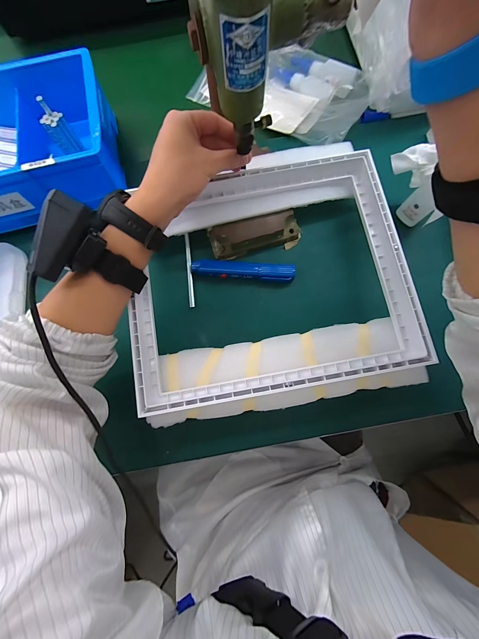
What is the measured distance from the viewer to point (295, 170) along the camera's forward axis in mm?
324

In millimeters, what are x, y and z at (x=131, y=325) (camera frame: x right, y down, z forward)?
(-121, 6, 284)

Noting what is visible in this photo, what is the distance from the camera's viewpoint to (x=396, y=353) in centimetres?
29.4

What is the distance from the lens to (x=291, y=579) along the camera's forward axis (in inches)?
9.18

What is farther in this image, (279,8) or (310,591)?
(310,591)

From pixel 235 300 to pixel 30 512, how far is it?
278 millimetres

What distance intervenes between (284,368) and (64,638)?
0.815ft

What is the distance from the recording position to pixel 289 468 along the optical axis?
1.459 feet

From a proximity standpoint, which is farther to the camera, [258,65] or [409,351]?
[409,351]

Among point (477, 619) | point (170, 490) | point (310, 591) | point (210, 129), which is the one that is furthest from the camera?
point (170, 490)

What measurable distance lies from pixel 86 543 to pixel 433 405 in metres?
0.392

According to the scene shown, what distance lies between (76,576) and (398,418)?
37.1cm

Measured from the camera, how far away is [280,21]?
0.188 meters

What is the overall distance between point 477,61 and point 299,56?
438mm

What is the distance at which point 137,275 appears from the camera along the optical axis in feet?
0.889

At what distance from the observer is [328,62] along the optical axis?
40.0cm

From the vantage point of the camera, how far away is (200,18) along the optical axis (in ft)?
0.590

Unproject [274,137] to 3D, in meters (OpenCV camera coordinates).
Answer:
(0.056, -0.287, 0.399)

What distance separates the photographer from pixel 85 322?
23.5 cm

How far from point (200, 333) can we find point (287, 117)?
1.173 ft

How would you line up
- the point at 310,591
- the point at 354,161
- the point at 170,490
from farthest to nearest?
the point at 170,490 → the point at 354,161 → the point at 310,591

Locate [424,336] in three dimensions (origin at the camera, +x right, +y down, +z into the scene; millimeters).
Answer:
(203, 19, 277)
